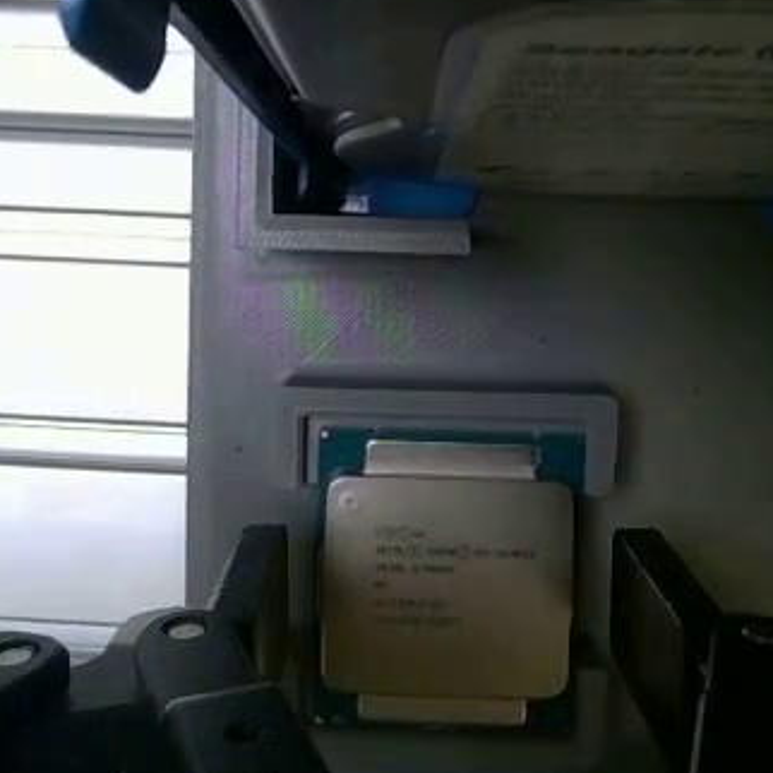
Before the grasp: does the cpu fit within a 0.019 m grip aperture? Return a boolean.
false
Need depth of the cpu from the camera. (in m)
0.153
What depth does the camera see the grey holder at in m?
0.155
